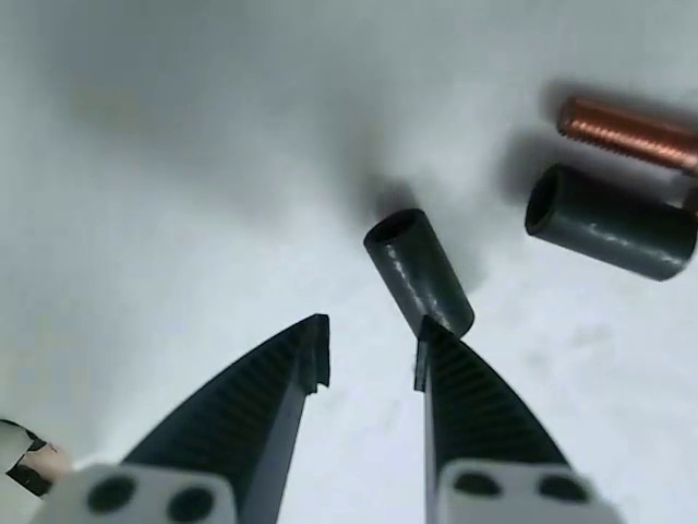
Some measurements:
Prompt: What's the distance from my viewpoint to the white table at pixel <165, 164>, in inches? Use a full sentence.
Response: In this image, the depth of the white table at pixel <165, 164> is roughly 5.4 inches.

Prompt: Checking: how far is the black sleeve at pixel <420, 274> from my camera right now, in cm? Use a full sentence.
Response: In this image, the depth of the black sleeve at pixel <420, 274> is roughly 12.5 centimetres.

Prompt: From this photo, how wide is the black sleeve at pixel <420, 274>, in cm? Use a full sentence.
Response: The physical width of the black sleeve at pixel <420, 274> comes out to 1.8 centimetres.

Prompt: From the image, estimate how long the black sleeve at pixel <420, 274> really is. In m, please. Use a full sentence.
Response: Based on the photo, the length of the black sleeve at pixel <420, 274> is estimated at 0.033 metres.

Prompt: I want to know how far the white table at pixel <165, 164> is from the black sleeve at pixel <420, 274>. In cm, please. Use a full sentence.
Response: A straight line from the white table at pixel <165, 164> to the black sleeve at pixel <420, 274> would be 7.7 centimetres long.

